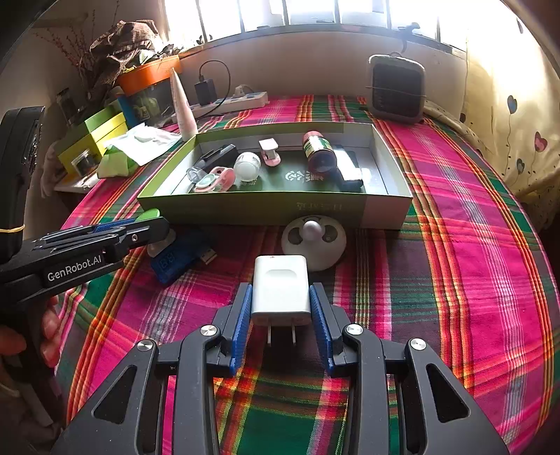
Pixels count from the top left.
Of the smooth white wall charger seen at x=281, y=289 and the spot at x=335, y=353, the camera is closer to the spot at x=335, y=353.
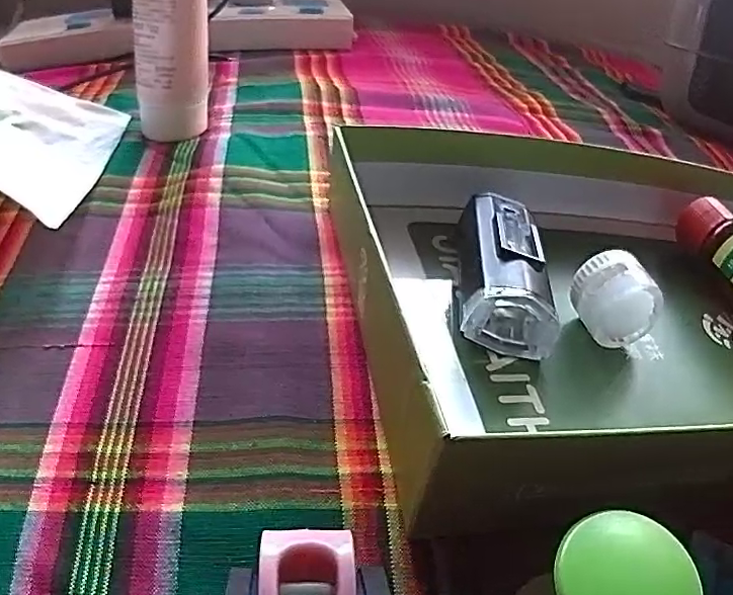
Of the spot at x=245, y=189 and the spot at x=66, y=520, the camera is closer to the spot at x=66, y=520.
